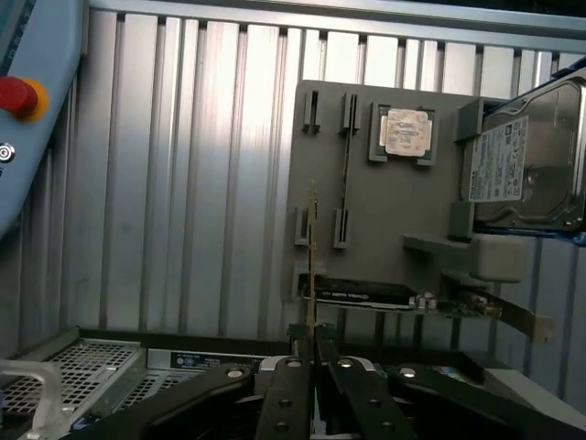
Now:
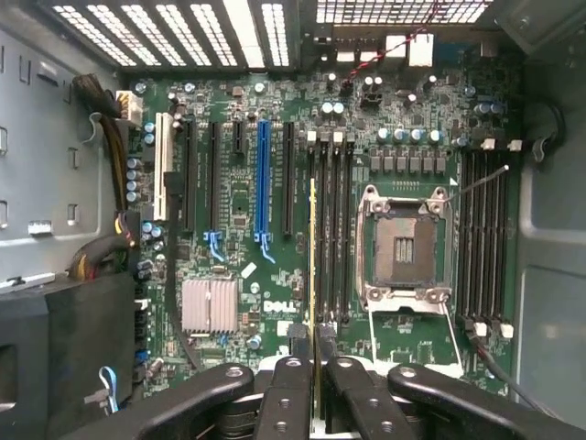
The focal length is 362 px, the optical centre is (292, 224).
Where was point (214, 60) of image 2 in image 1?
hidden
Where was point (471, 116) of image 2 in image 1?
hidden
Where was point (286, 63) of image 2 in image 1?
hidden
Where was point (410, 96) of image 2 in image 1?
hidden
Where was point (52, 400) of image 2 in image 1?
out of view
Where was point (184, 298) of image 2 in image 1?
out of view
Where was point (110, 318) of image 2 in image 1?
out of view
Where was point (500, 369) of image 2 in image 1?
out of view
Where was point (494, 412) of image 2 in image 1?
on the gripper
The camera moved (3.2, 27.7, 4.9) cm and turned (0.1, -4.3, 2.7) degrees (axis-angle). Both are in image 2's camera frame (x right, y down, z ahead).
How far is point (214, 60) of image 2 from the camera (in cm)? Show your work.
Match in image 1: hidden, so can't triangulate
Depth by eye ≈ 28.0 cm
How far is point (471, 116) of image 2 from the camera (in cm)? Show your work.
Match in image 1: hidden, so can't triangulate
Depth by eye ≈ 29.2 cm
